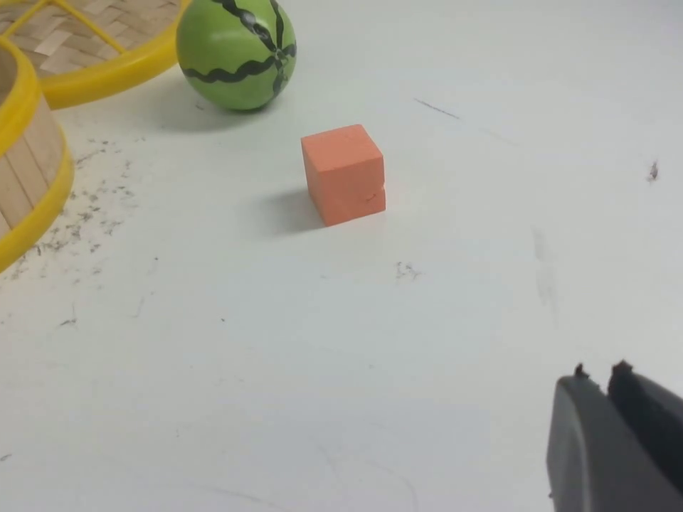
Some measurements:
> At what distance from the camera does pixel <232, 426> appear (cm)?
26.0
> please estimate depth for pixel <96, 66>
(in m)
0.470
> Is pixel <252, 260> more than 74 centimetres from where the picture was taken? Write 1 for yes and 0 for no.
0
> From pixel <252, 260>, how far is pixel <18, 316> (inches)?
4.6
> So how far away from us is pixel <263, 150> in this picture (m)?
0.404
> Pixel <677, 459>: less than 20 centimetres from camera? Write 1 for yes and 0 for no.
1
